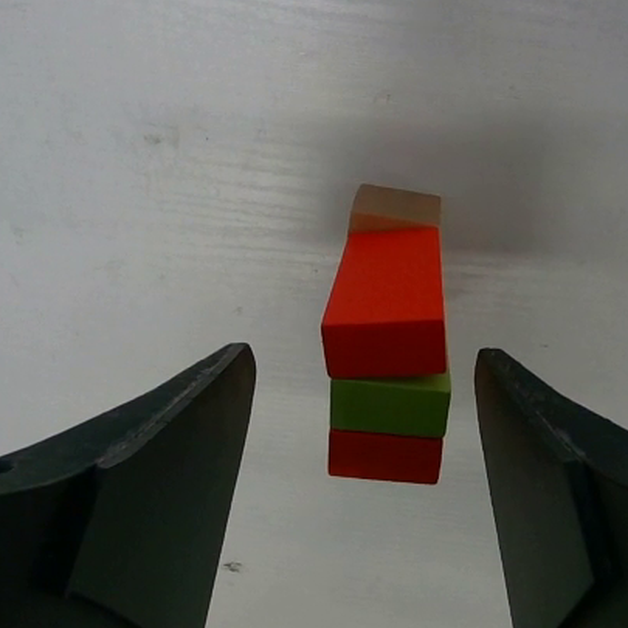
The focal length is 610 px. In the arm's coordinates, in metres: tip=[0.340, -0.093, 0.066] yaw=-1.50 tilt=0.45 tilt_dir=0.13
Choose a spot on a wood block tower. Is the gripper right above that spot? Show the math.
Wood block tower: at (388, 351)
Spot straight below the gripper: (363, 359)
Error right in the image ~ 0.007 m
Error up in the image ~ 0.017 m
Image right, in the arm's axes = (cos(yaw), sin(yaw)) = (cos(-1.50), sin(-1.50)) = (0.071, -0.997)
Image up, in the arm's axes = (-sin(yaw), cos(yaw)) = (0.997, 0.071)
Move = error right * image right + error up * image up = 0.007 * (0.071, -0.997) + 0.017 * (0.997, 0.071) = (0.017, -0.006) m
Target = tip + move = (0.340, -0.093) + (0.017, -0.006) = (0.357, -0.099) m
Distance to move = sqrt(0.017**2 + (-0.006)**2) = 0.018 m
Lined up (within 0.02 m)? 0.018 < 0.02, so yes
